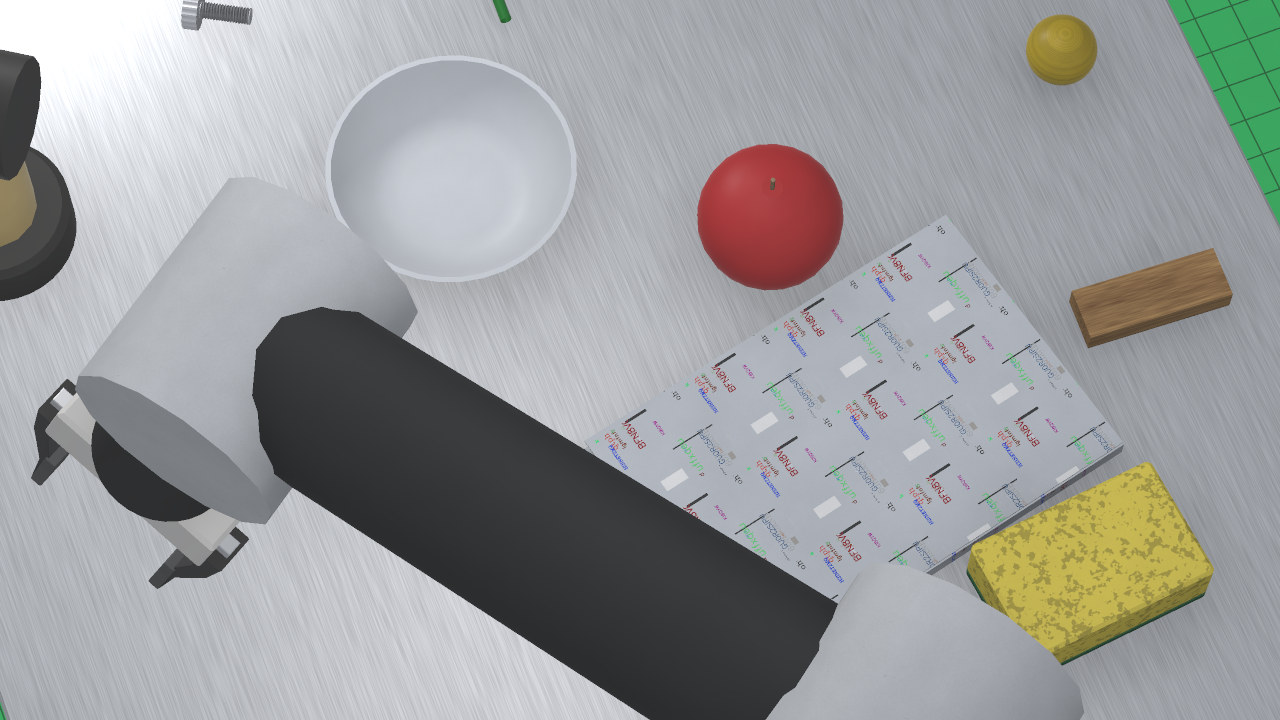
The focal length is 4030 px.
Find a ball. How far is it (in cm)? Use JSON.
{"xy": [1061, 49], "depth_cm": 223.0}
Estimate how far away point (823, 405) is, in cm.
217.4
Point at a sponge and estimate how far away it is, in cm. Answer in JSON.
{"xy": [1093, 565], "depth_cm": 211.1}
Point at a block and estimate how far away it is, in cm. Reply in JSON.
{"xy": [1150, 298], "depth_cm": 219.6}
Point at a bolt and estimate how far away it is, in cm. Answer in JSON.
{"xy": [213, 12], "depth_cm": 226.3}
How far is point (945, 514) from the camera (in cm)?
214.9
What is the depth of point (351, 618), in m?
2.138
